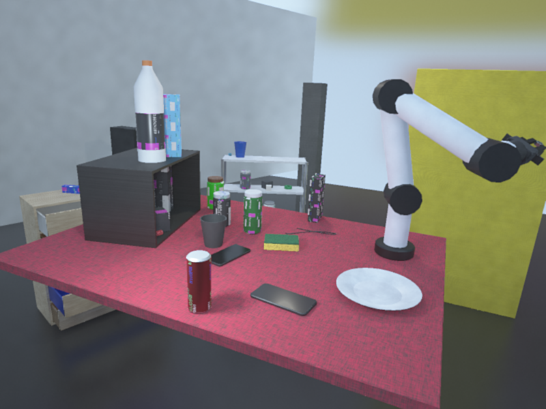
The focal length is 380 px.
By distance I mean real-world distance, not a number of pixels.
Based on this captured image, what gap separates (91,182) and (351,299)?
2.715 ft

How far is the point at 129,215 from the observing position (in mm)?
1161

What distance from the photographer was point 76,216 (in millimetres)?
2067

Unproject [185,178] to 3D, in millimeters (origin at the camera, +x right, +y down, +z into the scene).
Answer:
(-347, -102, 1520)

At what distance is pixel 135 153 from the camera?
1.381 metres

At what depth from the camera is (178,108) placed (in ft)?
4.238

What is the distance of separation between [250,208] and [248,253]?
0.584ft

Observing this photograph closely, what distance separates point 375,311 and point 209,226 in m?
0.544

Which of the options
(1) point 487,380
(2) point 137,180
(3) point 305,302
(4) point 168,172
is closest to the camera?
(3) point 305,302

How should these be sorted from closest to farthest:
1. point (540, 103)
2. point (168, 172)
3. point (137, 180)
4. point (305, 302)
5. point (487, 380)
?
1. point (305, 302)
2. point (137, 180)
3. point (168, 172)
4. point (487, 380)
5. point (540, 103)

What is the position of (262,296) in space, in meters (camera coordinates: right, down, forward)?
(-0.026, 0.222, 0.921)

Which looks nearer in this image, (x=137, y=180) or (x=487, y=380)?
(x=137, y=180)

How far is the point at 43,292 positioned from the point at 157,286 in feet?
5.504

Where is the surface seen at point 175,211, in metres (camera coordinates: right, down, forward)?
(-0.382, 0.028, 1.497)

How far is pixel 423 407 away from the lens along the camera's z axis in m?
0.640

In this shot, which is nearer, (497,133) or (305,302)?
(305,302)

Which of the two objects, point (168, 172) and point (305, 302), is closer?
point (305, 302)

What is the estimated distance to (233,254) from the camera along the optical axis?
114.0 centimetres

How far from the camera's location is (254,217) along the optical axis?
51.11 inches

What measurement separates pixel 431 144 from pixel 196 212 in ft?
5.491

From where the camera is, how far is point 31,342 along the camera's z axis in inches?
82.49

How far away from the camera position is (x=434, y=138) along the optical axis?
3.234 feet

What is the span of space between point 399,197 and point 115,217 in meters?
0.860
